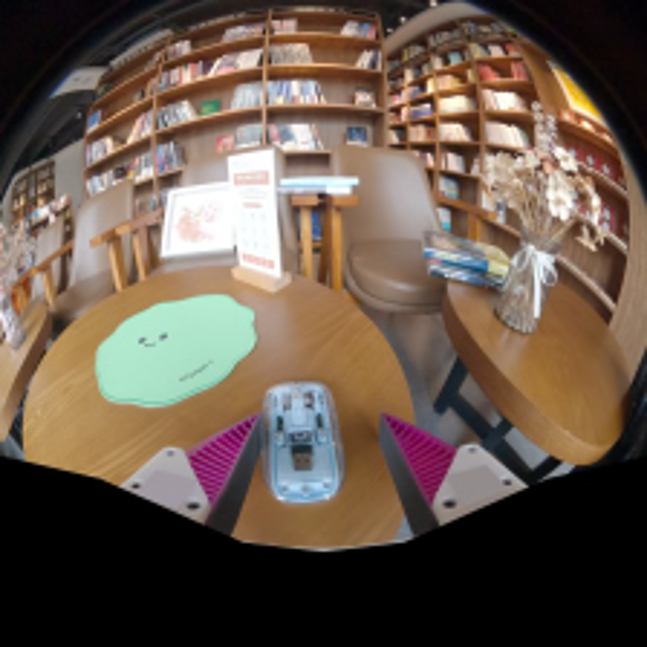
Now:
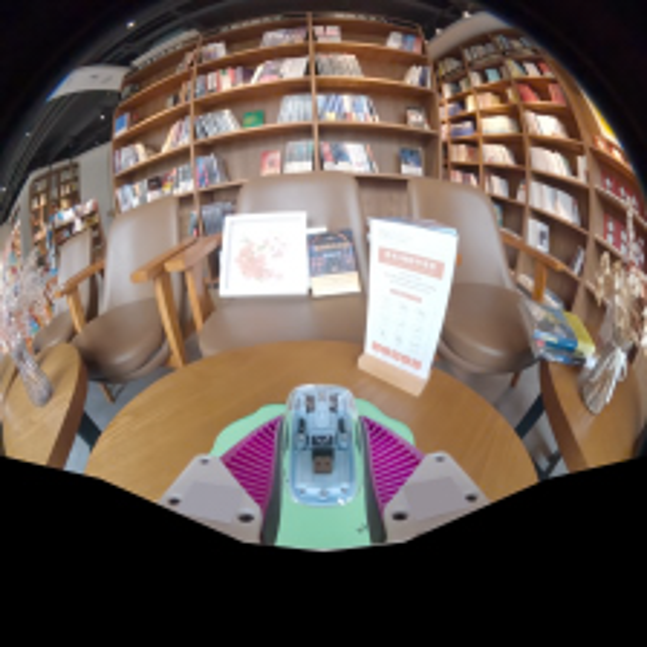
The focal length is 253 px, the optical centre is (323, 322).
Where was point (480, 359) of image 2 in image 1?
[389, 295]
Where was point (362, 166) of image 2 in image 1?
[307, 144]
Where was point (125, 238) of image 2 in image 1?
[90, 218]
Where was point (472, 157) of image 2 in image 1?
[429, 136]
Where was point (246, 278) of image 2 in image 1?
[184, 240]
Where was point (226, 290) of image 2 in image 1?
[167, 251]
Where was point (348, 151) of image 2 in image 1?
[293, 131]
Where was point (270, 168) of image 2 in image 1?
[223, 151]
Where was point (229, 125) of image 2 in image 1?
[187, 115]
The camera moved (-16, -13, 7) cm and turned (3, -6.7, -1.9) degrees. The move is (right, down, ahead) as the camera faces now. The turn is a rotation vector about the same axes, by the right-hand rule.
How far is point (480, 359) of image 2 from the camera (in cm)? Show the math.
Same point in image 1: (389, 295)
Lens distortion: too large to triangulate
Estimated depth ≈ 56.8 cm
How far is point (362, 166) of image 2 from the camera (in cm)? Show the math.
Same point in image 1: (307, 144)
Lens distortion: too large to triangulate
Estimated depth ≈ 146.4 cm
